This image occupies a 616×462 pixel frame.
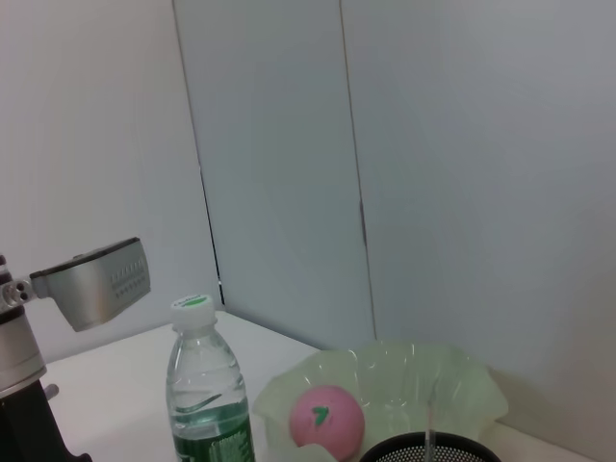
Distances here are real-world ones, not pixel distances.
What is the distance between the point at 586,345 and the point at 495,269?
93mm

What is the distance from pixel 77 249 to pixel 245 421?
50.6 cm

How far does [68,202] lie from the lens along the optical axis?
0.83 meters

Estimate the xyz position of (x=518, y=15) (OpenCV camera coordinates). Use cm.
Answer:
(15.2, -16.2, 44.0)

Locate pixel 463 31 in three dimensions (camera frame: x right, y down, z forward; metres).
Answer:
(0.122, -0.164, 0.482)

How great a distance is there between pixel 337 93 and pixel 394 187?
0.12m

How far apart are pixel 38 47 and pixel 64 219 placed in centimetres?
23.3

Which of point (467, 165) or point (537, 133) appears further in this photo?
point (467, 165)

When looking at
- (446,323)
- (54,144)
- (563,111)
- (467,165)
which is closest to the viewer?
(563,111)

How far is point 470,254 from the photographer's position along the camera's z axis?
0.53 m

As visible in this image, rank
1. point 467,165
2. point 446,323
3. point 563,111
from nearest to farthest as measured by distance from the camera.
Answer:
point 563,111 → point 467,165 → point 446,323

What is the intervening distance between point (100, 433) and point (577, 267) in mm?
495

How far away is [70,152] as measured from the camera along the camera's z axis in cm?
82.2

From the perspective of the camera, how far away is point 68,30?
0.80 meters

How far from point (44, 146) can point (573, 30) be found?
67.3cm

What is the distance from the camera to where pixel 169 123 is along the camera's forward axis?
903 mm

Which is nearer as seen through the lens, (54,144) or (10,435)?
(10,435)

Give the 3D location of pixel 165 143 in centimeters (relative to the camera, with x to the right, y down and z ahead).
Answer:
(-23.1, -13.6, 90.3)

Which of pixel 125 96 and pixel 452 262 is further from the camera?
pixel 125 96

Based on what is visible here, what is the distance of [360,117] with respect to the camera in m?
0.60

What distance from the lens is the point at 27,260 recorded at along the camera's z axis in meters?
0.81

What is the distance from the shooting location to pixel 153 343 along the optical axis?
863 mm

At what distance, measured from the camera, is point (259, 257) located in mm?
846
